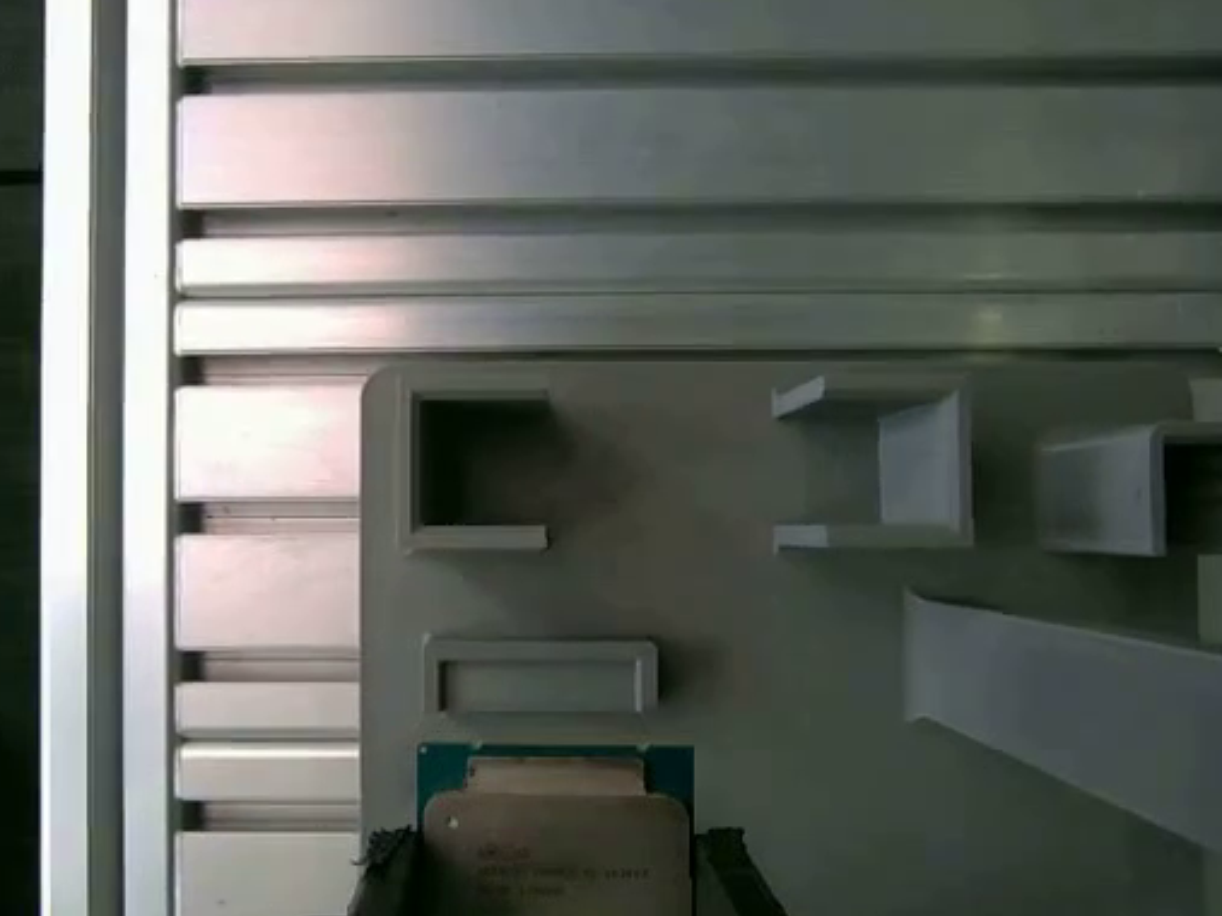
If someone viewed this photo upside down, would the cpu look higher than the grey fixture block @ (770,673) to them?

yes

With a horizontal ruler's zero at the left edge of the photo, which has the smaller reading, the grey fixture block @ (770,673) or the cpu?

the cpu

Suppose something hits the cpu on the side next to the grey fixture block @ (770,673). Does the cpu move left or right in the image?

left

